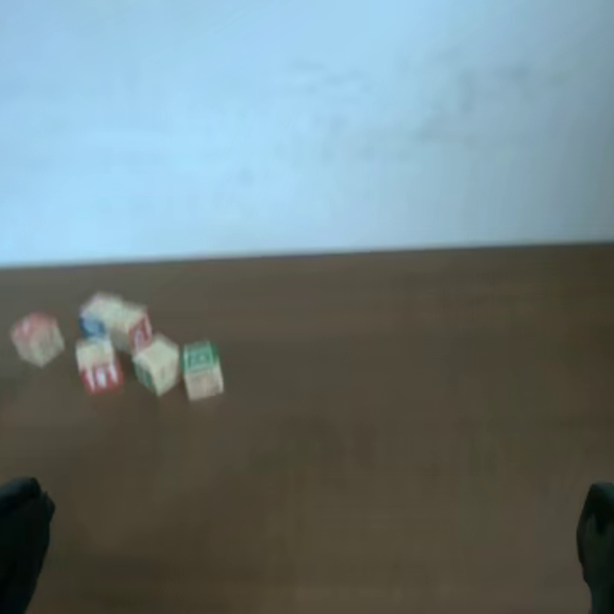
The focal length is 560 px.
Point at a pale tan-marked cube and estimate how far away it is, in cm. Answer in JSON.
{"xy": [36, 333], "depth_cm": 50.5}
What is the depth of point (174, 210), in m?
0.62
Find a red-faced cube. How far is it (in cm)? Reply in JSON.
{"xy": [98, 360], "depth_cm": 46.8}
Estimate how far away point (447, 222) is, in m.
0.63
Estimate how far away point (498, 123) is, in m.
0.56
